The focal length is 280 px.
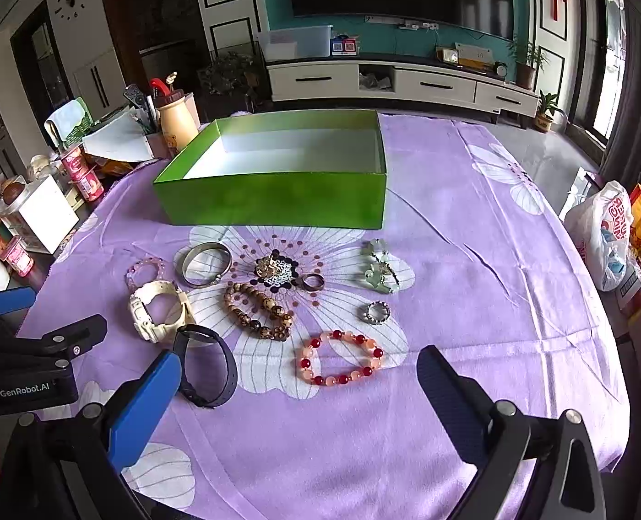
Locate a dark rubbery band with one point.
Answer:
[206,365]

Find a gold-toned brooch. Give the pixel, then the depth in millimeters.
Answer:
(274, 266), 287 millimeters

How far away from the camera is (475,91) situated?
4.983 ft

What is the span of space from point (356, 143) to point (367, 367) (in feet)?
1.19

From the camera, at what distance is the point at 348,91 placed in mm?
1672

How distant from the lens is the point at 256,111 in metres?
1.85

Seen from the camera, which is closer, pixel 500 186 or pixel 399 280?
pixel 399 280

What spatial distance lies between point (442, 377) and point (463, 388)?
11 mm

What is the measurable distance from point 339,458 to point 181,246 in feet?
0.96

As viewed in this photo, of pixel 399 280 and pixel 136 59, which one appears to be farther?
pixel 136 59

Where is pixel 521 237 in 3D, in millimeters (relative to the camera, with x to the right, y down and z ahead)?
(264, -32, 300)

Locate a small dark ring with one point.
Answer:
(312, 281)

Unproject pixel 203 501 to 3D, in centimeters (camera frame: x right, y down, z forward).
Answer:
(-8.3, 18.0, 13.7)

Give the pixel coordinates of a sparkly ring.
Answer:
(378, 312)

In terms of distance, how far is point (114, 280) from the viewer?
0.29 meters

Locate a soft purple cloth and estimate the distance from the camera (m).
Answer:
(464, 255), 0.285 m

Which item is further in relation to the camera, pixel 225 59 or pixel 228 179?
pixel 225 59

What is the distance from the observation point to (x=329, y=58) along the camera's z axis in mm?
1521

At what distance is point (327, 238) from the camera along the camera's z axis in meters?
0.31

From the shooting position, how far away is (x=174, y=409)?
190mm

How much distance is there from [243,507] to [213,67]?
2.25 m

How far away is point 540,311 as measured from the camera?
9.00 inches
